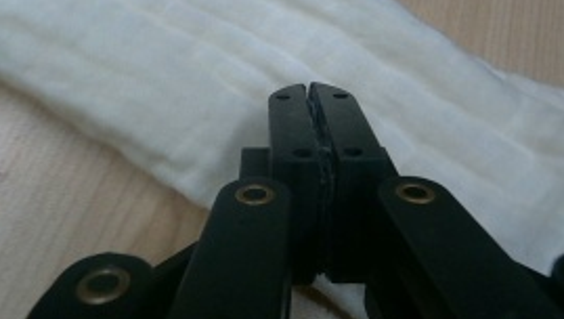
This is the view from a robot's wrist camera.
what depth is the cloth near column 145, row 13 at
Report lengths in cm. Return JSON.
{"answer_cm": 9.8}
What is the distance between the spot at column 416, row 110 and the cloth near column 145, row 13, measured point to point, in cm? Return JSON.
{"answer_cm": 6.5}
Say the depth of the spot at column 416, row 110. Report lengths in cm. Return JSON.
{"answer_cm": 10.6}
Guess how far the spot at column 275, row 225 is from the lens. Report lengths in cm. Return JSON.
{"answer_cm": 6.6}
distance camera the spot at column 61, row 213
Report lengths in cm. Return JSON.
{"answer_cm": 10.2}
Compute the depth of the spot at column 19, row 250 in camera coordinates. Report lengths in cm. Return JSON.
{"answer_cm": 9.9}
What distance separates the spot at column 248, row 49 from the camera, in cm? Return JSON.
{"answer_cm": 10.1}
